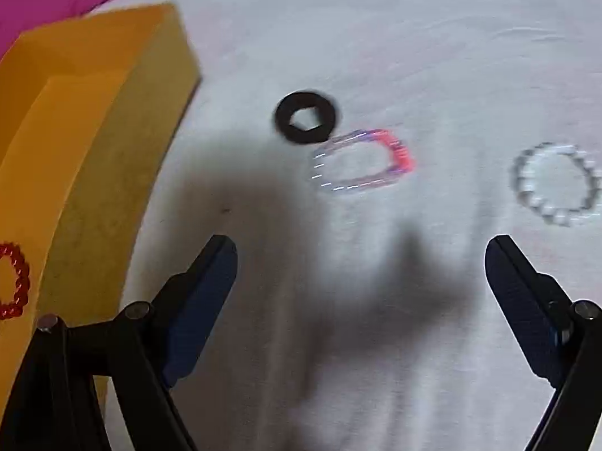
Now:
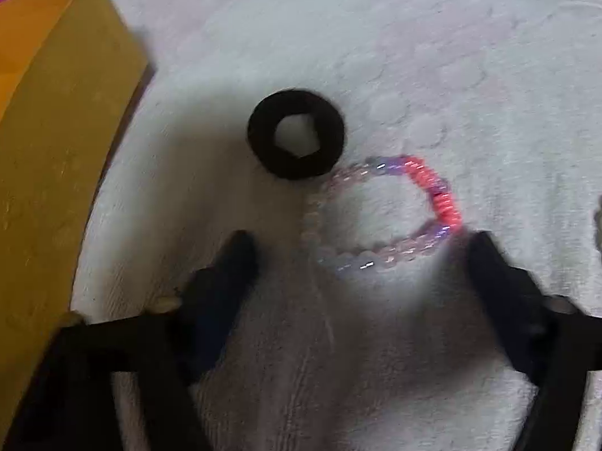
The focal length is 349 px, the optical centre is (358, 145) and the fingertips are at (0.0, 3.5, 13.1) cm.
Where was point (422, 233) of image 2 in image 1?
[386, 172]
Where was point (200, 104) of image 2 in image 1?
[239, 100]
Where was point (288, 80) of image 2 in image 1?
[300, 86]
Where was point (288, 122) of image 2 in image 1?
[301, 112]
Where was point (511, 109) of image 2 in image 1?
[452, 102]
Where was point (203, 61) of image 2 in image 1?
[238, 73]
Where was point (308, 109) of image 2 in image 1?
[314, 104]
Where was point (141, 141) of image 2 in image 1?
[196, 125]
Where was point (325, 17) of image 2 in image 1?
[325, 45]
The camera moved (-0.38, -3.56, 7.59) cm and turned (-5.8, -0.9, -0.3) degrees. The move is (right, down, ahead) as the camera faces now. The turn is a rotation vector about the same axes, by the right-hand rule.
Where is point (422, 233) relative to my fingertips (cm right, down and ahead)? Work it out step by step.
Same point in image 1: (386, 172)
Lens distortion: small
With the camera's turn undone = (386, 172) rotated by (5.8, 0.9, 0.3) degrees = (391, 137)
Parallax in y = 137 - 233 = -96 px
Pixels from centre = 137 - 145 = -8 px
Depth = (focal length * move down - pixels from centre * move ahead) / parallax = (349 * (-3.56) - (-8) * 7.59) / (-96) = (-1242.44 - (-60.72)) / (-96) = -1181.72 / (-96) = 12.3 cm
Right of the camera: about 2.4 cm
Down from the camera: about 3.2 cm
From the fingertips = (right, down, depth) - fingertips = (2.4, 3.2, 12.3) - (0.0, 3.5, 13.1) = (2.4, -0.3, -0.8) cm
Between the fingers? maybe
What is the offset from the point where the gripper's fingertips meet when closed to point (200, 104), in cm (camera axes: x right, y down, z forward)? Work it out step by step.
Same point in image 1: (239, 100)
Lens distortion: too large to triangulate
Depth by eye: about 15.3 cm
Right of the camera: about -7.5 cm
Down from the camera: about -2.0 cm
From the fingertips = (right, down, depth) - fingertips = (-7.5, -2.0, 15.3) - (0.0, 3.5, 13.1) = (-7.5, -5.5, 2.2) cm
Between the fingers? no
